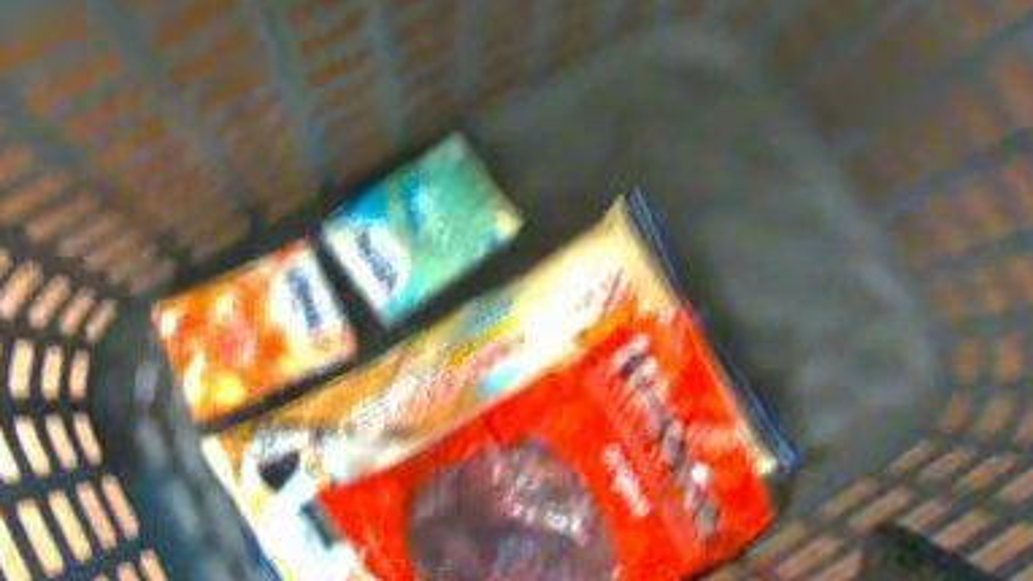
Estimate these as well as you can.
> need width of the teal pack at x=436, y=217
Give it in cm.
Approximately 7.4 cm.
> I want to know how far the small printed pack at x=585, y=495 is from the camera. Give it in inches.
13.9 in, roughly.
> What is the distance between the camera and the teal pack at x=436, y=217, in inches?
About 15.2 in from the camera.
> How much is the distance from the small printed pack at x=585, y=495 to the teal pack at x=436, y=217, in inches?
About 5.2 in.
